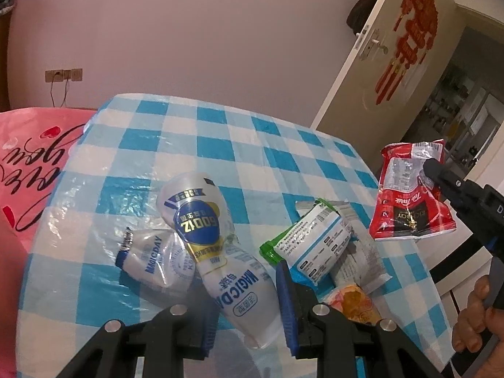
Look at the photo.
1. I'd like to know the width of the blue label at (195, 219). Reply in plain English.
A grasp on the blue label at (195, 219) requires a jaw opening of about 20mm.
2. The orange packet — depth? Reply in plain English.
The orange packet appears at a camera distance of 200mm.
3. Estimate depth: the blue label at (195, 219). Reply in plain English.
In this image, the depth of the blue label at (195, 219) is roughly 96mm.
